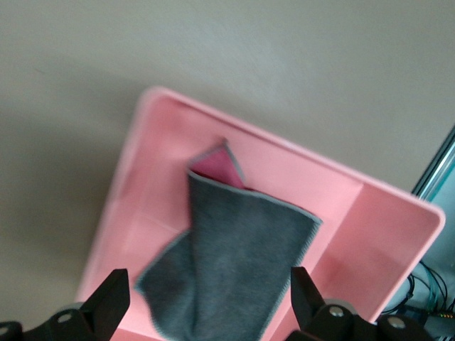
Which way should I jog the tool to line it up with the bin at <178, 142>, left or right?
Left
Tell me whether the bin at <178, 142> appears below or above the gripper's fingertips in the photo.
Above
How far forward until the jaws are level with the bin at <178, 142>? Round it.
Approx. 13 cm
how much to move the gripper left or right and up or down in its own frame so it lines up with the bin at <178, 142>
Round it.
4 cm left, then 8 cm up
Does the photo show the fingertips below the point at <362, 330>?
No
